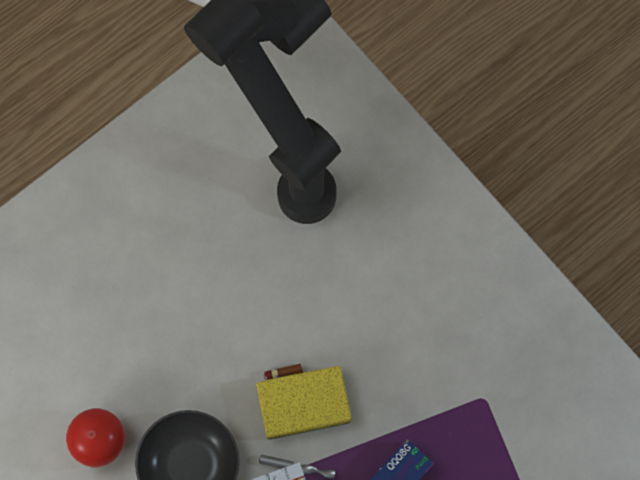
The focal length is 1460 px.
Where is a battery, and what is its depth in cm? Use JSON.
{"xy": [283, 371], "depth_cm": 191.0}
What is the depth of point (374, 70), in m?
2.026
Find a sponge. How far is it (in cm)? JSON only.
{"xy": [303, 402], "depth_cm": 188.1}
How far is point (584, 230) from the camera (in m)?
2.661
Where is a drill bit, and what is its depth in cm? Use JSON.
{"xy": [284, 462], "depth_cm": 188.2}
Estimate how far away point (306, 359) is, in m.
1.928
